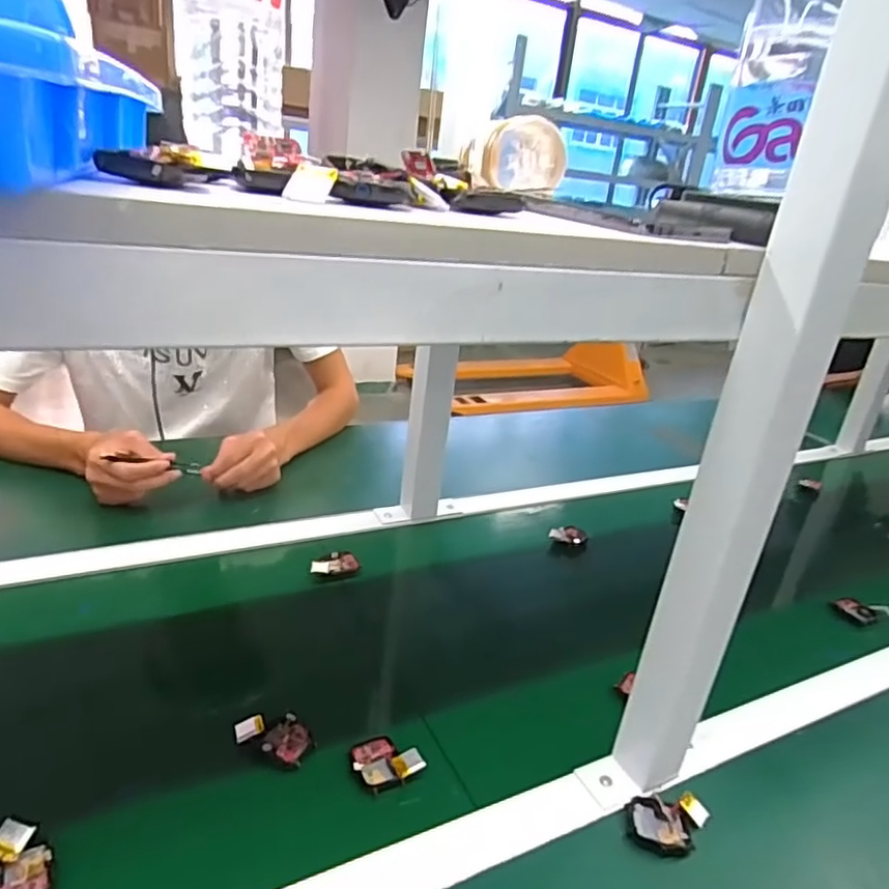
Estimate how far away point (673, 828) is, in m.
0.489
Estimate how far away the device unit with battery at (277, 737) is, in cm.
53.2
